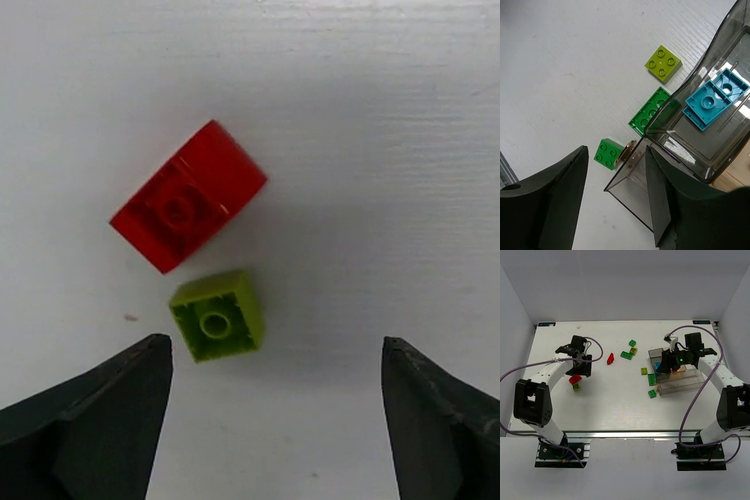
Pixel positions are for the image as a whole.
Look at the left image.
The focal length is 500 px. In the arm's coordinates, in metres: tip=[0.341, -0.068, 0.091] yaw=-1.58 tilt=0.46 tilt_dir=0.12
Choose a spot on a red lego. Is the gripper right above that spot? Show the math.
Red lego: pixel (190, 194)
Spot straight below the gripper: (293, 254)
Error right in the image ≈ -0.038 m
Error up in the image ≈ 0.031 m
Image right, in the arm's axes = (cos(yaw), sin(yaw)) = (cos(-1.58), sin(-1.58)) = (-0.009, -1.000)
Image up, in the arm's axes = (-sin(yaw), cos(yaw)) = (1.000, -0.009)
Move = error right × image right + error up × image up = -0.038 × (-0.009, -1.000) + 0.031 × (1.000, -0.009) = (0.031, 0.038) m
Goal = tip + move = (0.341, -0.068) + (0.031, 0.038) = (0.372, -0.030) m
Distance to move = √(0.031² + 0.038²) = 0.049 m
Lined up (within 0.02 m)? 0.049 ≥ 0.02, so no
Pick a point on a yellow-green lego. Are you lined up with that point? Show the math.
Yellow-green lego: pixel (216, 316)
Spot straight below the gripper: (293, 254)
Error right in the image ≈ -0.034 m
Error up in the image ≈ -0.026 m
Image right, in the arm's axes = (cos(yaw), sin(yaw)) = (cos(-1.58), sin(-1.58)) = (-0.009, -1.000)
Image up, in the arm's axes = (-sin(yaw), cos(yaw)) = (1.000, -0.009)
Move = error right × image right + error up × image up = -0.034 × (-0.009, -1.000) + (-0.026) × (1.000, -0.009) = (-0.026, 0.034) m
Goal = tip + move = (0.341, -0.068) + (-0.026, 0.034) = (0.315, -0.034) m
Distance to move = √((-0.026)² + 0.034²) = 0.043 m
Lined up (within 0.02 m)? 0.043 ≥ 0.02, so no
